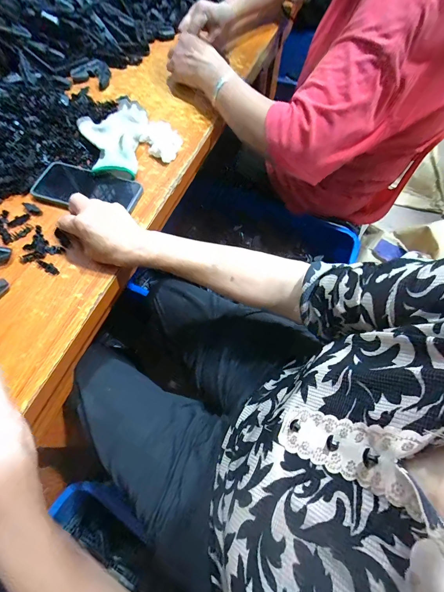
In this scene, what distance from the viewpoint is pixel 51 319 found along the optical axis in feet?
1.260

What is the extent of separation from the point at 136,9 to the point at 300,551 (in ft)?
3.318

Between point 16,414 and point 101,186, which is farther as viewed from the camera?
point 101,186

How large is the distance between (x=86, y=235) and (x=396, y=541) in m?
0.404

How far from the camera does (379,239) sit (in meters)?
0.892

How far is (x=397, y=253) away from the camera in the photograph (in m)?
0.895

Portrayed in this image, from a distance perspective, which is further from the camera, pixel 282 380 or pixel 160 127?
pixel 160 127

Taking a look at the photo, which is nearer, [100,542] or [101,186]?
[101,186]

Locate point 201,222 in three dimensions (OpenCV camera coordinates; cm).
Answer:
(-6.7, -23.9, 96.2)

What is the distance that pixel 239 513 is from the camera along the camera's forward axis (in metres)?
0.241

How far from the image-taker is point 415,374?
8.04 inches

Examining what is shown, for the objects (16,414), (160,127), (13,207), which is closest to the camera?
(16,414)

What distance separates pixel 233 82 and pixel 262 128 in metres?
0.105

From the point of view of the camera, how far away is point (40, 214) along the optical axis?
458 mm

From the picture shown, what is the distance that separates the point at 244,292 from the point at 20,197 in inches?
15.64

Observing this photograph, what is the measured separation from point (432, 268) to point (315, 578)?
23.8 cm

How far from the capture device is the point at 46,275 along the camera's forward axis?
1.352 feet

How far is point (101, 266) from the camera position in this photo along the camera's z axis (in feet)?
1.363

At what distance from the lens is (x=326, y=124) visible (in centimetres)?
45.7

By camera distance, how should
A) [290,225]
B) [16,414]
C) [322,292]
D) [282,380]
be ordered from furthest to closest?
[290,225], [282,380], [322,292], [16,414]

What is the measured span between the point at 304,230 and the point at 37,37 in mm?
753

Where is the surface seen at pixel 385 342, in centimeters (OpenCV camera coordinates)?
(13.5, 3.9, 24.4)

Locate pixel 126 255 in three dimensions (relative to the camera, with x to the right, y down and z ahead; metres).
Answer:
(-0.126, -0.053, 0.388)
